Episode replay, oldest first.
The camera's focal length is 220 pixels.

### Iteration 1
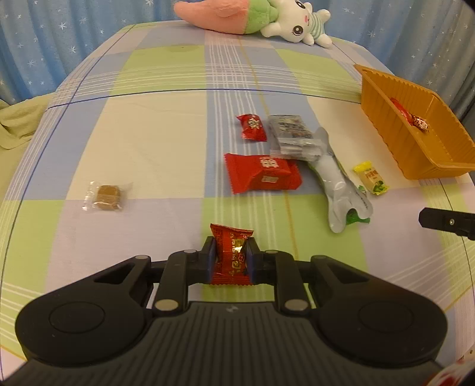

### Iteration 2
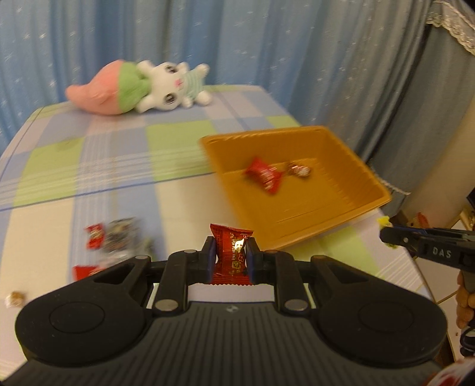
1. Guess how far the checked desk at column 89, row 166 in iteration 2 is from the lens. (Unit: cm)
Close to 35 centimeters.

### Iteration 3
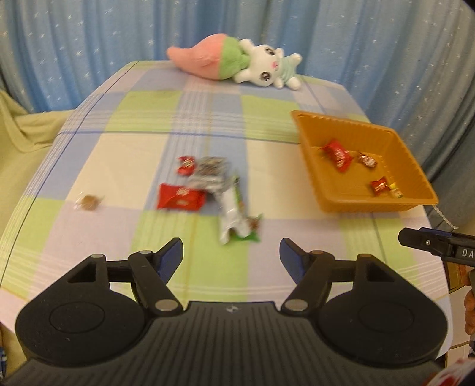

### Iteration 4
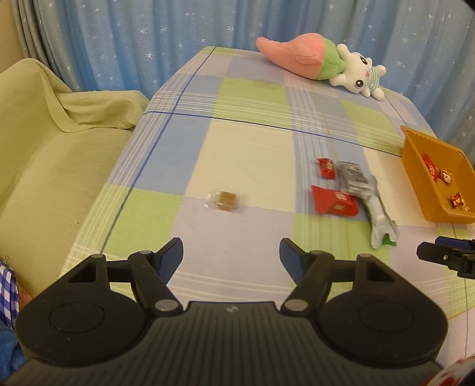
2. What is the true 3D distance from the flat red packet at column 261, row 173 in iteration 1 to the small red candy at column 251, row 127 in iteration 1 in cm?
Estimated: 7 centimeters.

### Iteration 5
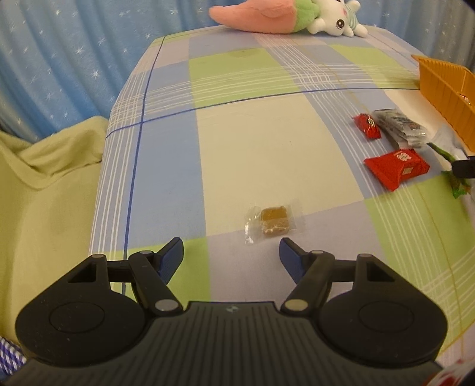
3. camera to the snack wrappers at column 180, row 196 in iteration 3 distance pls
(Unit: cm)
Estimated at 29 centimeters.
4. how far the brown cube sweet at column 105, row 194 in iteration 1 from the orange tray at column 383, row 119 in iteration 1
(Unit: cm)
36 centimeters or so.
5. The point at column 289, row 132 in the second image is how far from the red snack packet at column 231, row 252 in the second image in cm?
About 32 centimeters, straight-line.
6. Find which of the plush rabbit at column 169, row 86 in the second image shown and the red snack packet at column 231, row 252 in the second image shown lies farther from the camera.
Probably the plush rabbit.
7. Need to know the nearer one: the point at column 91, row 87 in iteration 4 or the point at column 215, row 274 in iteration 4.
The point at column 215, row 274 in iteration 4, it seems.
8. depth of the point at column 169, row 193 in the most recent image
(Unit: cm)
21 centimeters from the camera.
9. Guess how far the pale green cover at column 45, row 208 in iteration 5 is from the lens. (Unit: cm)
Maybe 67 centimeters.
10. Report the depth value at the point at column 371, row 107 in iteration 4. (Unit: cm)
It's roughly 49 centimeters from the lens.
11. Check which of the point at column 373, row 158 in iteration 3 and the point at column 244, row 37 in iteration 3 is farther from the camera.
The point at column 244, row 37 in iteration 3 is the more distant one.
